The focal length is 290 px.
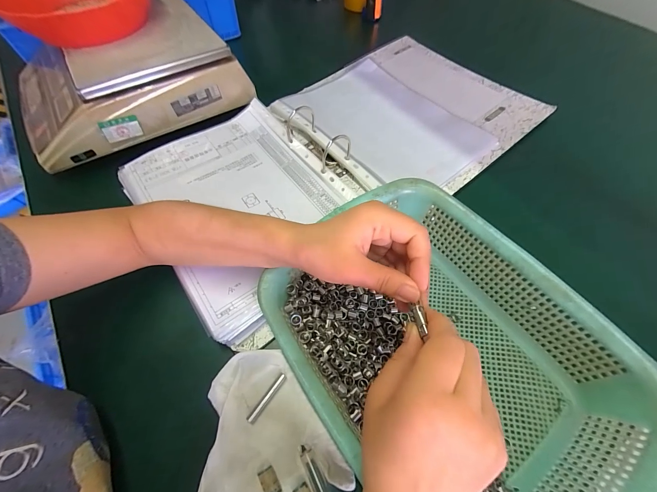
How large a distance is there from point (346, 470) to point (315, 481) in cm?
2.8

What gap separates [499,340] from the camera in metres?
0.300

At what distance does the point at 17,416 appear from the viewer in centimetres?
18.6

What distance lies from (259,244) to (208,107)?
0.326 metres

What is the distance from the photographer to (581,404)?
0.256 meters

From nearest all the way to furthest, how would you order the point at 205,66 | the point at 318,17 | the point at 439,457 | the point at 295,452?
the point at 439,457 → the point at 295,452 → the point at 205,66 → the point at 318,17

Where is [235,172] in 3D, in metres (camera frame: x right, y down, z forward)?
(-0.133, -0.105, 0.411)

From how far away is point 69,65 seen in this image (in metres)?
0.371

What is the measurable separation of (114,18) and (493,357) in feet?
2.006

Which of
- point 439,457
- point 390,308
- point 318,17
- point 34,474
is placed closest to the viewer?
point 439,457

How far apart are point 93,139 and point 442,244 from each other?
1.562 feet

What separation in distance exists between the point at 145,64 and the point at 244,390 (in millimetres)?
423

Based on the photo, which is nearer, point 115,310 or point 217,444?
point 217,444

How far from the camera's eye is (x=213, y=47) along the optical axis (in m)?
0.404

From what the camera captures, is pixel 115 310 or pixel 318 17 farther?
pixel 318 17

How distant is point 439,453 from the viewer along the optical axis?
5.80 inches

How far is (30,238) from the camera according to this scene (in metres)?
0.229

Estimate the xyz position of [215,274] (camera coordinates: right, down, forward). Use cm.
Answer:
(-12.9, 3.3, 32.8)

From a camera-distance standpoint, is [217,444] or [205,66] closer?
[217,444]

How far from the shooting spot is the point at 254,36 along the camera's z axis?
74.3 centimetres

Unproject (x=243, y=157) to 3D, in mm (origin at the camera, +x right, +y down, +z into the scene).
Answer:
(-125, -132, 426)

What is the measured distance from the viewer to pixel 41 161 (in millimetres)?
379

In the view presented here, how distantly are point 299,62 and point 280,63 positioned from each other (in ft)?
0.167
